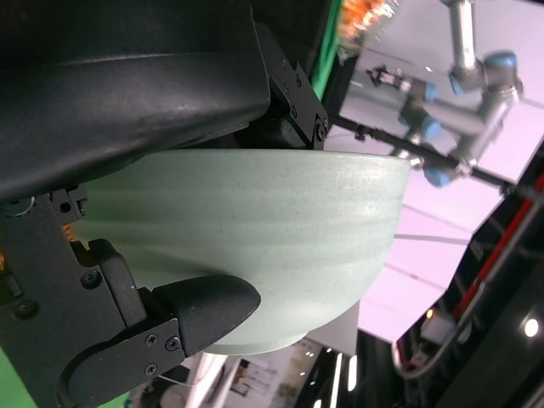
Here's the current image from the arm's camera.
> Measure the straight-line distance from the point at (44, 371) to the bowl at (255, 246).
0.054 metres
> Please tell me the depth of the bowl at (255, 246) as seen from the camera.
0.095 metres
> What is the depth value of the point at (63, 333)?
0.062 metres
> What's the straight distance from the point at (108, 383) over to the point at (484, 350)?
3.856 metres
